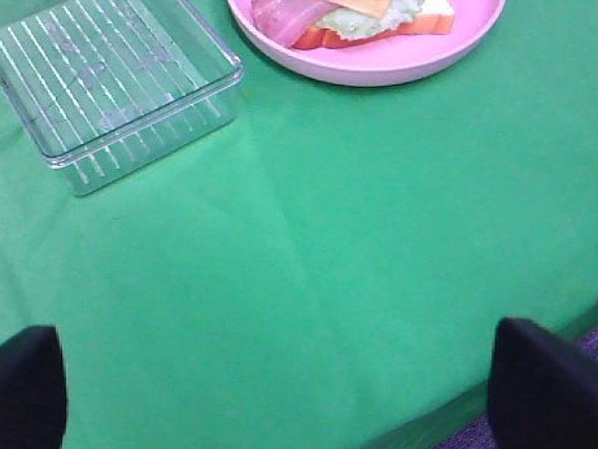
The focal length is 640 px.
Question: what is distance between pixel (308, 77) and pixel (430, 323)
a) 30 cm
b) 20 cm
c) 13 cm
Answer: b) 20 cm

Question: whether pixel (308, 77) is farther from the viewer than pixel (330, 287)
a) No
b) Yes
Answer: b) Yes

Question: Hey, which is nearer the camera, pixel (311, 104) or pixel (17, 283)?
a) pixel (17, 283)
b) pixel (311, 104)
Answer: a) pixel (17, 283)

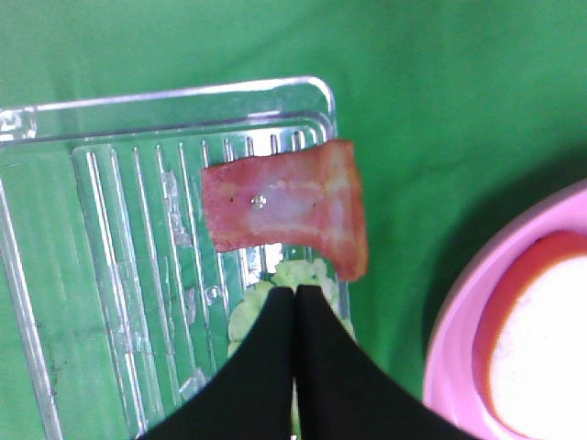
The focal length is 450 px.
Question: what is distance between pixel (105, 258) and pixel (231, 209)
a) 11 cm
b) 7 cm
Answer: b) 7 cm

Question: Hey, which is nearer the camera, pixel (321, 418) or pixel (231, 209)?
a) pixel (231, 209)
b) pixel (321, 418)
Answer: b) pixel (321, 418)

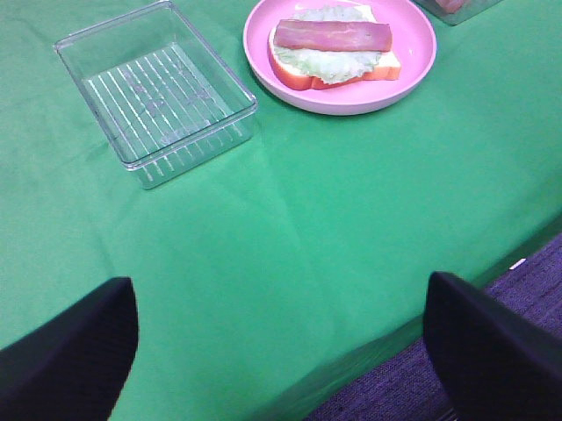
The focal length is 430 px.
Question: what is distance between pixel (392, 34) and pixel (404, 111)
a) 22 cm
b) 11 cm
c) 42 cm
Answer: b) 11 cm

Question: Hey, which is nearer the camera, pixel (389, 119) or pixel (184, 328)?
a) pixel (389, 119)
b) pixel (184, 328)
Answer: b) pixel (184, 328)

